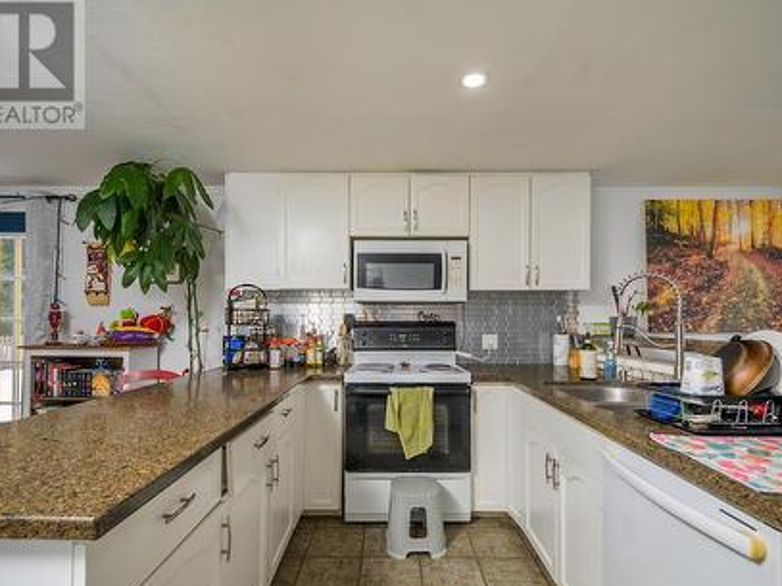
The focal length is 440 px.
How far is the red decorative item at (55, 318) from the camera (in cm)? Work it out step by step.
Edge pixels: (55, 301), (55, 341)
True span: about 29.6 cm
Apparent span = 341 - 301 = 40 px
Depth = focal length * true span / apparent span = 440 * 29.6 / 40 = 325.6 cm
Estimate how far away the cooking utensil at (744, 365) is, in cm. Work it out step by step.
Edge pixels: (736, 334), (736, 396)
True span: about 18.6 cm
Apparent span = 396 - 334 = 62 px
Depth = focal length * true span / apparent span = 440 * 18.6 / 62 = 132.0 cm
